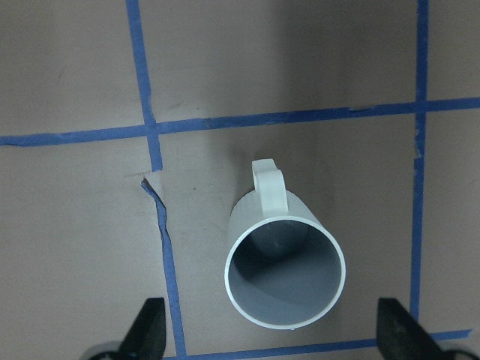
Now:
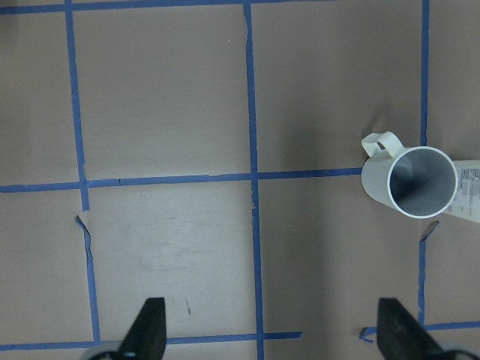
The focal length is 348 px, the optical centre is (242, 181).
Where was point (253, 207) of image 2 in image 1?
[417, 155]
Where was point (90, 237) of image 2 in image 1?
[166, 210]
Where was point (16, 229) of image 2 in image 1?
[50, 204]
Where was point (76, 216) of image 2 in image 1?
[144, 179]
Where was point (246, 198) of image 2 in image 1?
[405, 142]
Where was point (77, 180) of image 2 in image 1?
[141, 123]
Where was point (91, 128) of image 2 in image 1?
[159, 34]
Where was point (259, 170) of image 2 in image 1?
[428, 97]
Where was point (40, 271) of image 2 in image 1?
[93, 263]
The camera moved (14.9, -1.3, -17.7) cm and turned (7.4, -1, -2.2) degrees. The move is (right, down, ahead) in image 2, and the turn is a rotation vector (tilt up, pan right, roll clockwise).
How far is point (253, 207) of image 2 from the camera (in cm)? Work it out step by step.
Match in image 1: (417, 155)
Lens distortion: small
Corrected for the turn = (417, 155) rotated by (-7.4, 1, 2.2) degrees = (425, 207)
Disparity in x = 425 - 253 = 172 px
Pixels from centre = 425 - 242 = 183 px
Depth = (focal length * move right - pixels from centre * move ahead) / disparity = (348 * 14.9 - 183 * (-17.7)) / 172 = (5185.2 - (-3239.1)) / 172 = 8424.3 / 172 = 49.0 cm
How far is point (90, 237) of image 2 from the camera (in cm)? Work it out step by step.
Match in image 1: (166, 210)
Lens distortion: small
Corrected for the turn = (166, 210) rotated by (-7.4, 1, 2.2) degrees = (169, 253)
Disparity in x = 169 - 90 = 79 px
Pixels from centre = 169 - 242 = -73 px
Depth = (focal length * move right - pixels from centre * move ahead) / disparity = (348 * 14.9 - (-73) * (-17.7)) / 79 = (5185.2 - 1292.1) / 79 = 3893.1 / 79 = 49.3 cm
